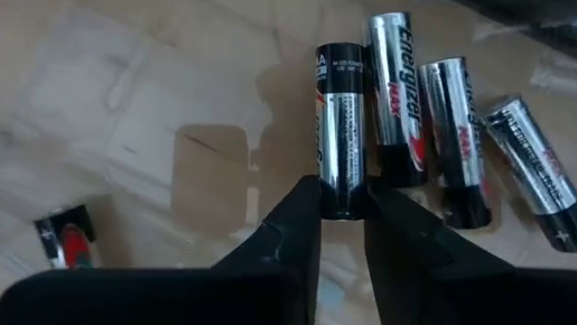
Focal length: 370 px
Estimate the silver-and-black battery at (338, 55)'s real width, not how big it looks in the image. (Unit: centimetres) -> 1.3 centimetres
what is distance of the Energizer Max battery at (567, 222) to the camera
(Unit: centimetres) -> 10.3 centimetres
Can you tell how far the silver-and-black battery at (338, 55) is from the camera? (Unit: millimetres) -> 98 millimetres
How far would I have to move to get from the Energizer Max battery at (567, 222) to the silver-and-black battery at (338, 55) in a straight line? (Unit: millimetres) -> 81 millimetres
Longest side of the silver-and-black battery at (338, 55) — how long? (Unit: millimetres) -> 46 millimetres
